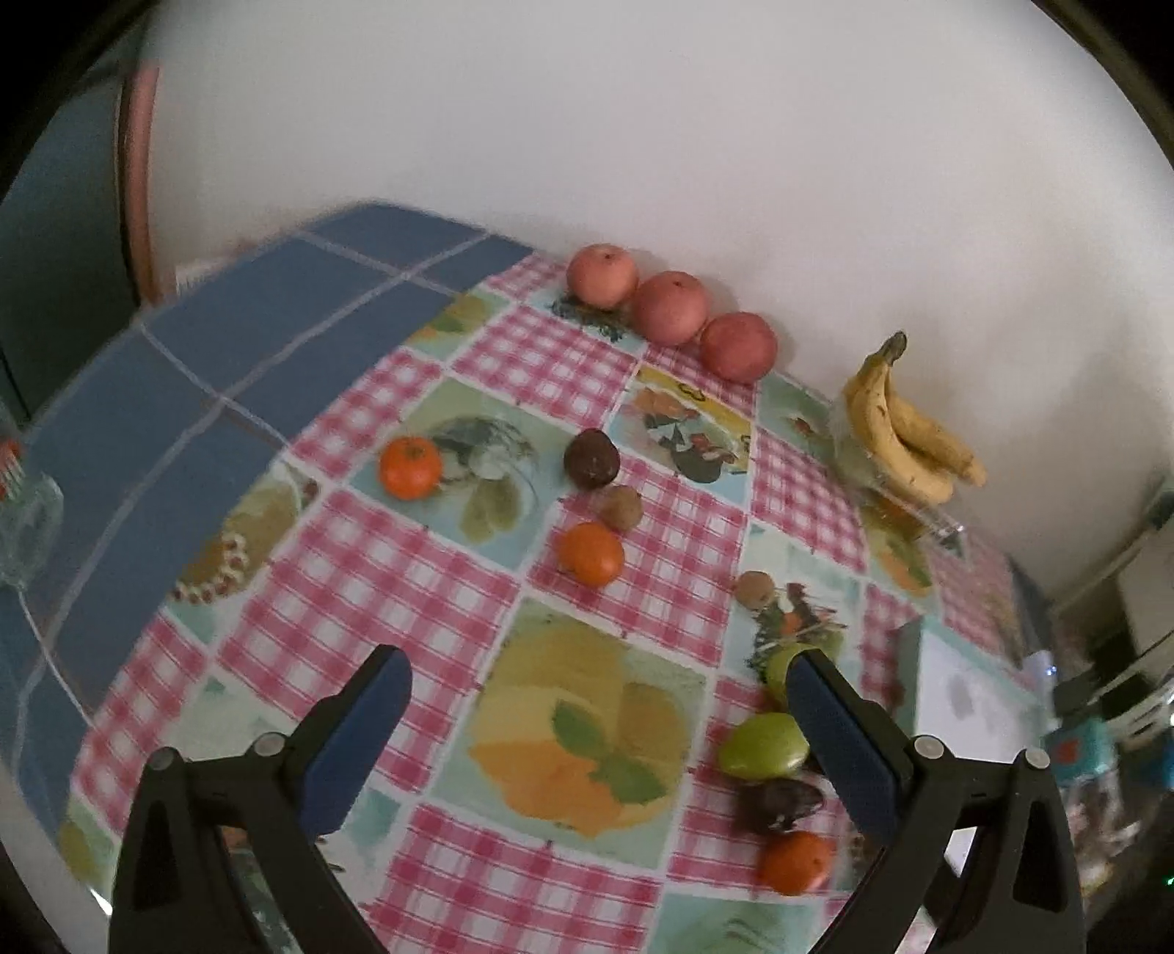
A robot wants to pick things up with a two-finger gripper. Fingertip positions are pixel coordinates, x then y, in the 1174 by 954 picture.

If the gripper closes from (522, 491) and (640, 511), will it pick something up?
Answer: No

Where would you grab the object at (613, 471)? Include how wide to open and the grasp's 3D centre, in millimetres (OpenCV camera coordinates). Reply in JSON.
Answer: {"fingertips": [[548, 450], [627, 489]], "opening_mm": 56, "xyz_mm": [-4, -30, 286]}

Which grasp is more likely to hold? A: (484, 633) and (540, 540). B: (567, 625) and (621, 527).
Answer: B

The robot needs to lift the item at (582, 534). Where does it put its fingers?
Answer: [[536, 599], [621, 528]]

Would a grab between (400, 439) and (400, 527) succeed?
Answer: Yes

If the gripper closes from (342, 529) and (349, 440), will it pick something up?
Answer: No

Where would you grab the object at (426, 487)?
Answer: [[362, 481], [459, 478]]

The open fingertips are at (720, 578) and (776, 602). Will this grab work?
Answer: Yes

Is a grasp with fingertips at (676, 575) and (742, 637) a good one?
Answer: No

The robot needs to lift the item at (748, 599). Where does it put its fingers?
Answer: [[728, 564], [768, 622]]

